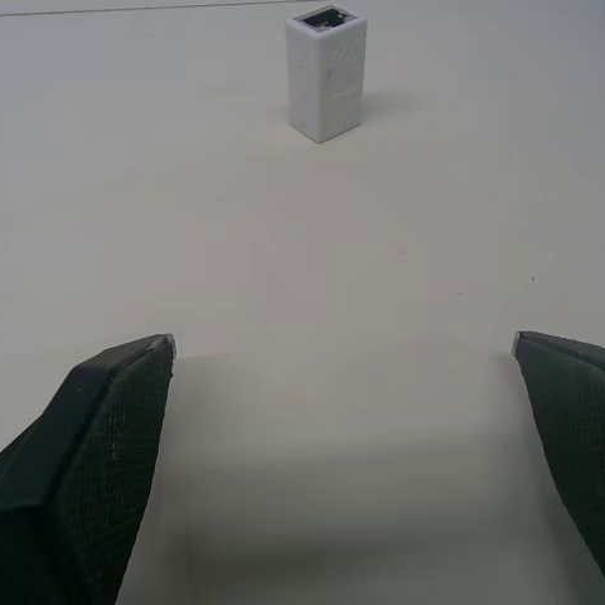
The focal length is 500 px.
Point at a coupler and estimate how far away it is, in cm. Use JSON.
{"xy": [328, 73], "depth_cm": 17.1}
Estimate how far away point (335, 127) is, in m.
0.19
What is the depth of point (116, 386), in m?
0.07
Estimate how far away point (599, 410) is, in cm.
7.3
